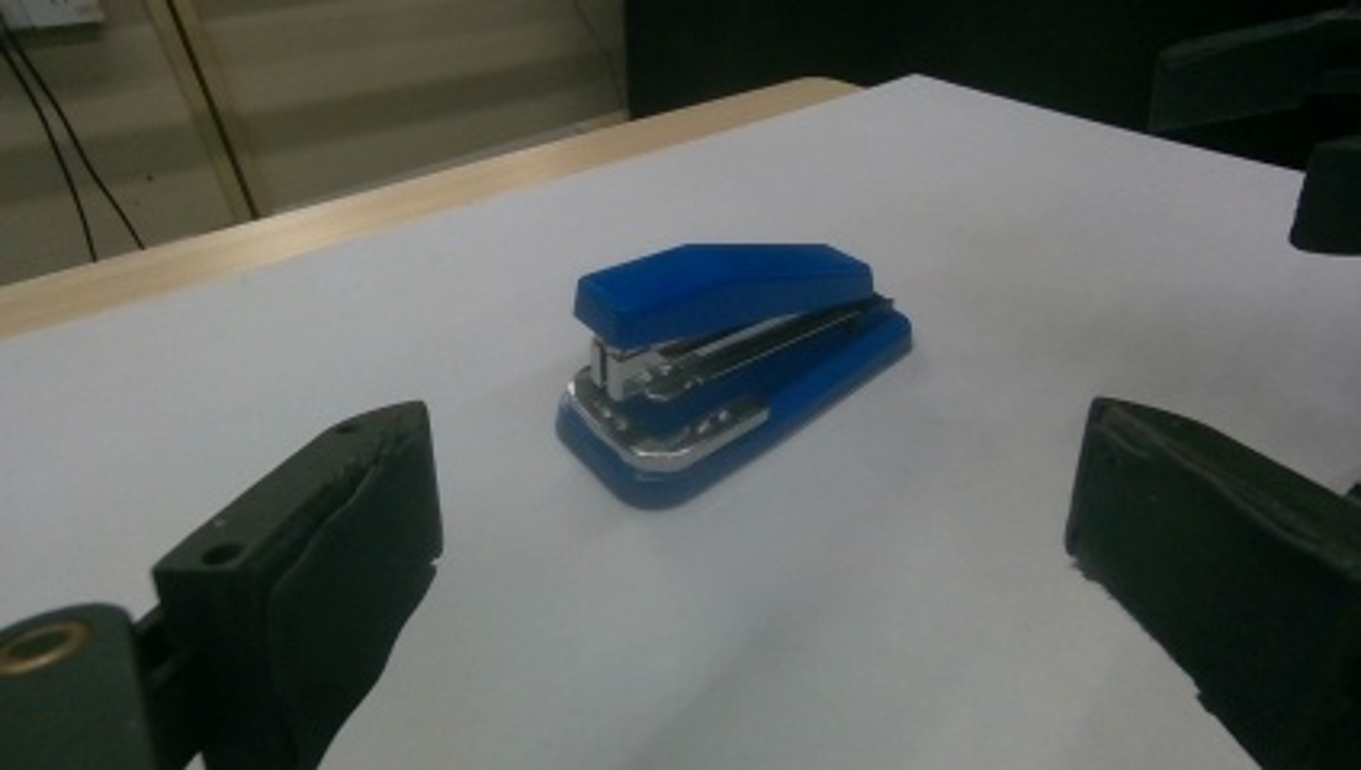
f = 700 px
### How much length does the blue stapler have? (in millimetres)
113 mm

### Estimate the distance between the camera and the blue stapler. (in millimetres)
219 mm

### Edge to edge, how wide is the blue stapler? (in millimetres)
69 mm

